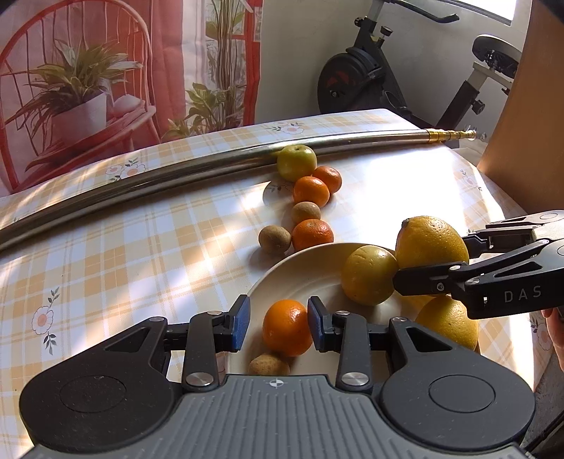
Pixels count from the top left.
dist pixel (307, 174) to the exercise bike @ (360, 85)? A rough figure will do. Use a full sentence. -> A string stretched from pixel (307, 174) to the exercise bike @ (360, 85) would measure 1005 millimeters.
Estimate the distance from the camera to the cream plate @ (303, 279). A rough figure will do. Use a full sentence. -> The distance from the camera to the cream plate @ (303, 279) is 210 millimeters.
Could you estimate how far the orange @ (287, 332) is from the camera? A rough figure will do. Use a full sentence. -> The orange @ (287, 332) lies at roughly 156 millimeters from the camera.
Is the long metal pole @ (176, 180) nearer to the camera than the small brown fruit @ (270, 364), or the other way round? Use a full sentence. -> When the small brown fruit @ (270, 364) and the long metal pole @ (176, 180) are compared by distance to the camera, the closer is the small brown fruit.
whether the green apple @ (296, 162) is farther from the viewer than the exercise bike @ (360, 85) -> no
